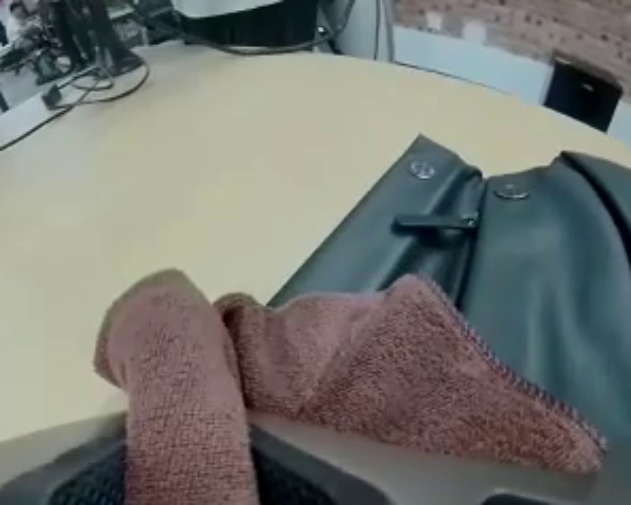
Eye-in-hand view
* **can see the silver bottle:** no
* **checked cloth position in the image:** not found
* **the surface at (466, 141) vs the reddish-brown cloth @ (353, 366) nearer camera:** reddish-brown cloth @ (353, 366)
